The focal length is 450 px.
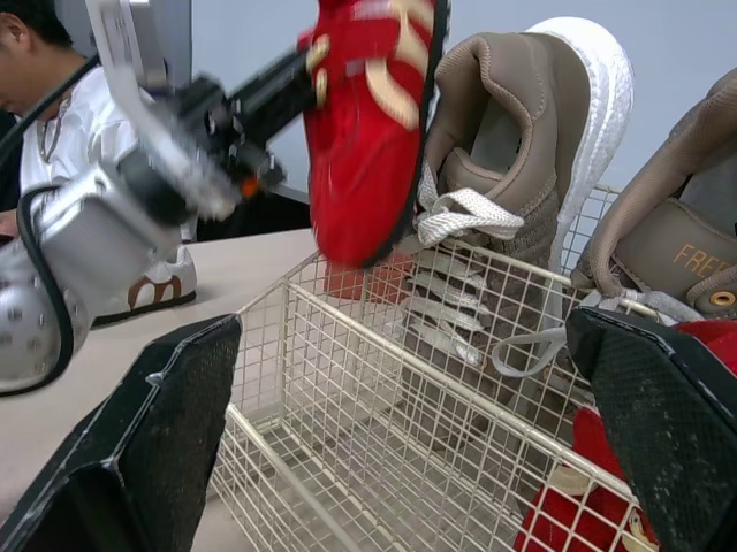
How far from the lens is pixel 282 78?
204 mm

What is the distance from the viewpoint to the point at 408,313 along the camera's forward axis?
0.959ft

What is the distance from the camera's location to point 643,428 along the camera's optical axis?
7.5 cm

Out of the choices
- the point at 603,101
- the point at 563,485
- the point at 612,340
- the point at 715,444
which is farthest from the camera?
the point at 603,101

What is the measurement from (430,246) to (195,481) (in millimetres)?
181

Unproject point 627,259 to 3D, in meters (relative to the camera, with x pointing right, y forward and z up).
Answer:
(0.111, 0.192, 0.009)

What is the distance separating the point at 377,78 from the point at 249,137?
0.213 feet

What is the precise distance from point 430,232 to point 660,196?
10.1 centimetres

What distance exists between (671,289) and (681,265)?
0.011 meters

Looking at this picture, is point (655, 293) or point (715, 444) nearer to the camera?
point (715, 444)

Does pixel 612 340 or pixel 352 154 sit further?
pixel 352 154

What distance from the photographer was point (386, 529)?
27.3cm

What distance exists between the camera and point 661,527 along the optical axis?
71 millimetres

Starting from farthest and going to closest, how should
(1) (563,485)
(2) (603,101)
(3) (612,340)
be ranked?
(2) (603,101) > (1) (563,485) > (3) (612,340)

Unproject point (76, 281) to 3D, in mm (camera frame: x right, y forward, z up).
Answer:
(-135, 206, -1)

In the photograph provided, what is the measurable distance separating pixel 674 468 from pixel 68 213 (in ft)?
0.744

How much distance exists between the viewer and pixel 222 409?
0.291 feet

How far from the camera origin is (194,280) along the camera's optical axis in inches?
20.31

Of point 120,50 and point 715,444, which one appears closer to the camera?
point 715,444

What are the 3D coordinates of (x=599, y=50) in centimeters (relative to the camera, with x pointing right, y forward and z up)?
(11.6, 22.4, 11.6)

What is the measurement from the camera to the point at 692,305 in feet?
0.600

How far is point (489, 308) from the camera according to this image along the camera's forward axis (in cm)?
24.9

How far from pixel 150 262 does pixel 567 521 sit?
0.216 meters
